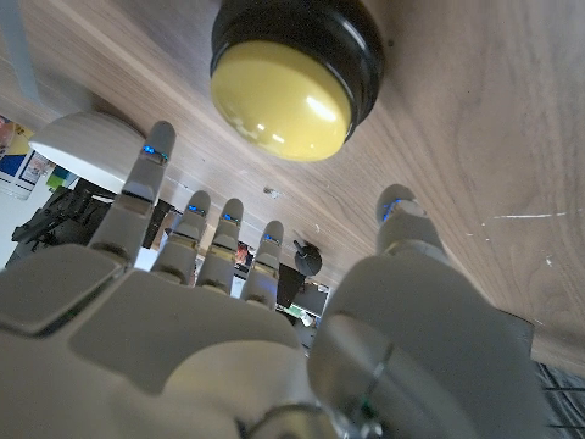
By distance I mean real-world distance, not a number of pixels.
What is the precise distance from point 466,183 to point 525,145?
0.045 meters

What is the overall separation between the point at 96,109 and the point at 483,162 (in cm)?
36.5

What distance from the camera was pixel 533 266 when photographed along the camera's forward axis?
278mm

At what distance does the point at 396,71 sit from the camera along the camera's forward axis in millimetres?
133

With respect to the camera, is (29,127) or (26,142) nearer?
(29,127)

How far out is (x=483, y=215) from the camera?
224 millimetres

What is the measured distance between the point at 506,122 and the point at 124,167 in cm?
29.7

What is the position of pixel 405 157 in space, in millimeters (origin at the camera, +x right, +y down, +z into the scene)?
(73, -37, 190)

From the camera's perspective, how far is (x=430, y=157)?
18.2 centimetres

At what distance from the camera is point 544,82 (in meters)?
0.119

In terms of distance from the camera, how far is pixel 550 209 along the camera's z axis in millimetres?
191

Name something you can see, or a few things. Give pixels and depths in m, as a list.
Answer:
- button [296, 64]: 0.107 m

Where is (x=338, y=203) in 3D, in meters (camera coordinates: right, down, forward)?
(0.047, -0.016, 0.296)

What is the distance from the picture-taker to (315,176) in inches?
10.07

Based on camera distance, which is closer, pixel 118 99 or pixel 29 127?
pixel 118 99

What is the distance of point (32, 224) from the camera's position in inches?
29.17

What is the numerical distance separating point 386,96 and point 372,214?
6.23 inches

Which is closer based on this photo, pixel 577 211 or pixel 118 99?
pixel 577 211
